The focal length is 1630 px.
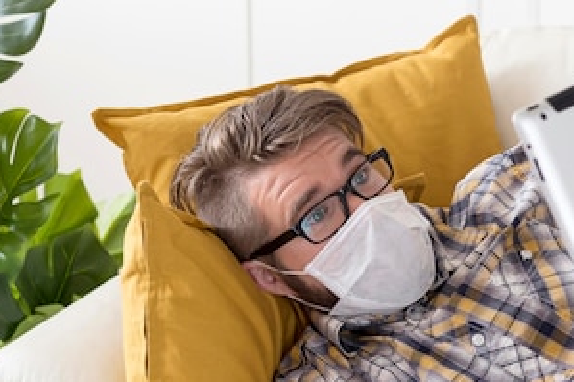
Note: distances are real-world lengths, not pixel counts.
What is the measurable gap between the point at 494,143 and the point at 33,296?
63 cm

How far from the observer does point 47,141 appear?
2204 millimetres

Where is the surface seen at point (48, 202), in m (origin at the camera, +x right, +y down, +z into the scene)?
(-0.32, 0.02, 2.23)

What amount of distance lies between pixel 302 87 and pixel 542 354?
1.70 ft

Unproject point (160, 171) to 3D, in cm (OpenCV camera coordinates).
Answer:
(-15, -2, 198)

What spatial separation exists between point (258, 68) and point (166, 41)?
0.24m

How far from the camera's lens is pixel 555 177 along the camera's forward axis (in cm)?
128

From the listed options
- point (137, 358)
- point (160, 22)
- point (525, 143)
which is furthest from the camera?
point (160, 22)

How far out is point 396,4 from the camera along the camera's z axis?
3.34 metres

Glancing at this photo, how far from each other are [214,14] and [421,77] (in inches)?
59.1

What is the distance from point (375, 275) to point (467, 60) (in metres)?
0.48

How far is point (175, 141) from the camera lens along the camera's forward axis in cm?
199

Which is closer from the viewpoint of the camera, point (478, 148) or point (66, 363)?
point (66, 363)

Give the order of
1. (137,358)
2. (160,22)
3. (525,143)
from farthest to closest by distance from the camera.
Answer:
(160,22) > (137,358) > (525,143)

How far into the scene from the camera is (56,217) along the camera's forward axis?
2240mm

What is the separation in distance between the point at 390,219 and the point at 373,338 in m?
0.14

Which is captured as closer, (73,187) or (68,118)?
(73,187)

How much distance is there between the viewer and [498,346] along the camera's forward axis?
176cm

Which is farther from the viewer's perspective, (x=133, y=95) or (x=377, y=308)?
(x=133, y=95)

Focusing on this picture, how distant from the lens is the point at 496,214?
191 cm

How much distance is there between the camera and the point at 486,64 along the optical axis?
7.26 feet

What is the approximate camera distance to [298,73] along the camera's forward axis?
3466 millimetres

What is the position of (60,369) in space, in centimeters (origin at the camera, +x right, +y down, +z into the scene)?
(-24, 19, 176)
